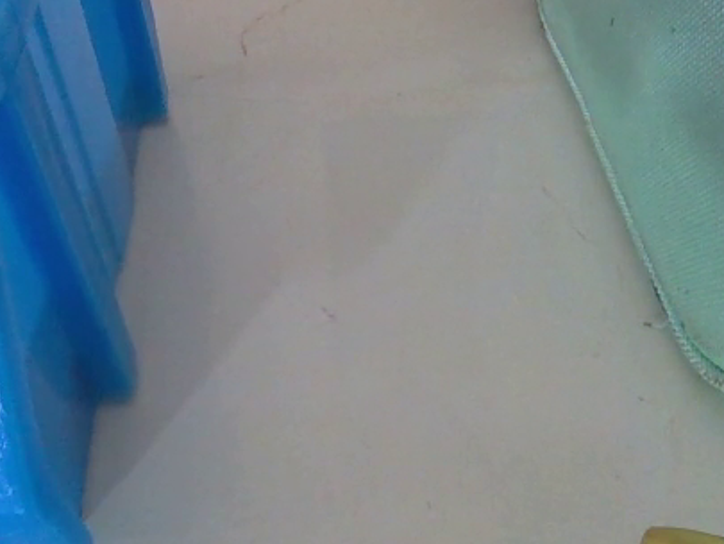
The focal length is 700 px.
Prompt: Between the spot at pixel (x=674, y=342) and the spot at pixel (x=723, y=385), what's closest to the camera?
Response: spot at pixel (x=723, y=385)

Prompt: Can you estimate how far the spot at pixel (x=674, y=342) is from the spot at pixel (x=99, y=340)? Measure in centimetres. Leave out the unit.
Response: 16

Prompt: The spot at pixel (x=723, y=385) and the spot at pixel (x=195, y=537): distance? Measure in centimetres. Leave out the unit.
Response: 14

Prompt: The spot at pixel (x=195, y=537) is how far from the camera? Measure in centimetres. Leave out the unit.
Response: 17

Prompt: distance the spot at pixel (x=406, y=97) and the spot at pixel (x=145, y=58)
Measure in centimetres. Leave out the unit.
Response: 11

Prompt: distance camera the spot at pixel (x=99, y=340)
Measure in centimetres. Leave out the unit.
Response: 17

